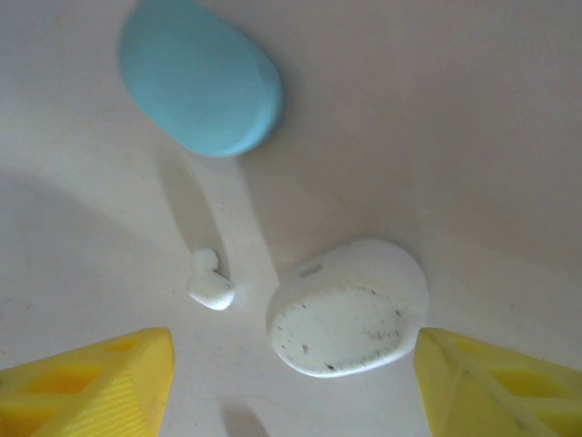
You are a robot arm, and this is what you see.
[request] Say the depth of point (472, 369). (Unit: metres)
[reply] Point (472, 369) sits about 0.068m away.
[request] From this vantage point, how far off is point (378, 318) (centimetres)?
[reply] Point (378, 318) sits about 11.1cm away.
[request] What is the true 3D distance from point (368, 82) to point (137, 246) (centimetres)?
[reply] ~13.1cm
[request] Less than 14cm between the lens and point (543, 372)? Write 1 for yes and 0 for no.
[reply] 1
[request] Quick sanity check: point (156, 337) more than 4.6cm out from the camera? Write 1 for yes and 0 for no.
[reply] 1
